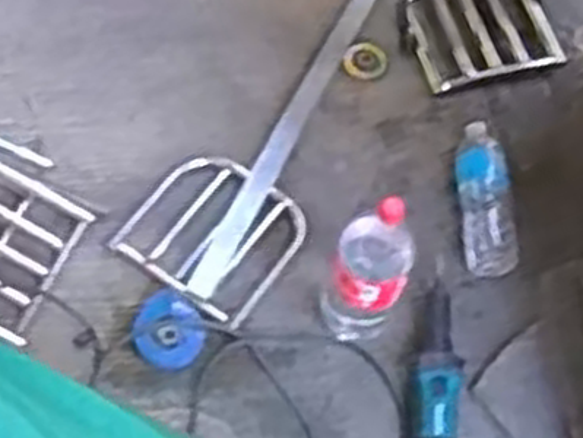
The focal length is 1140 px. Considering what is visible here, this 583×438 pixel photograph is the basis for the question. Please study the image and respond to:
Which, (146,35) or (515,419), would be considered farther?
(146,35)

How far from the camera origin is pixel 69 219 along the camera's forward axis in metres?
1.77

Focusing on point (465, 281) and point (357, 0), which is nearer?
point (465, 281)

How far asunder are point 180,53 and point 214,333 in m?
0.53

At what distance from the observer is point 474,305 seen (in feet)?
5.87

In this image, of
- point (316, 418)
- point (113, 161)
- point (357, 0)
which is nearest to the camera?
point (316, 418)

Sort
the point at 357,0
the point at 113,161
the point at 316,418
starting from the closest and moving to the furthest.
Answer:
the point at 316,418
the point at 113,161
the point at 357,0

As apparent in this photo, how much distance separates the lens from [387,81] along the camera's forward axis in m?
1.97

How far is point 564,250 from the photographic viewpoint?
175.1cm

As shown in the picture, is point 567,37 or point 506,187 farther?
point 567,37

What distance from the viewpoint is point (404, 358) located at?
1.71 m

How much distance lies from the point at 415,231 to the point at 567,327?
0.27 metres

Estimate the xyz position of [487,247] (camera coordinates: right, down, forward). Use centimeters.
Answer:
(30.4, 4.4, 177.6)

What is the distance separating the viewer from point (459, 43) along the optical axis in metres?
2.06

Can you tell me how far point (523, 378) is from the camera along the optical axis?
1698 mm

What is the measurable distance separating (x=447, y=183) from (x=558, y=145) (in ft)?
0.61

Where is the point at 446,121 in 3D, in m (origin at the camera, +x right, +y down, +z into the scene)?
(0.263, -0.165, 1.937)

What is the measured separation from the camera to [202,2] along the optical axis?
1999mm

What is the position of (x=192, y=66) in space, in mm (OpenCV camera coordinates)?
(-170, -261, 1935)

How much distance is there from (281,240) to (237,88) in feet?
1.00

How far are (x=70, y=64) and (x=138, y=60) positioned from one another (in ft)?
0.37

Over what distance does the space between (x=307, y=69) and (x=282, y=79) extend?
0.152 ft

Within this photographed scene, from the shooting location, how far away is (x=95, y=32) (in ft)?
6.36
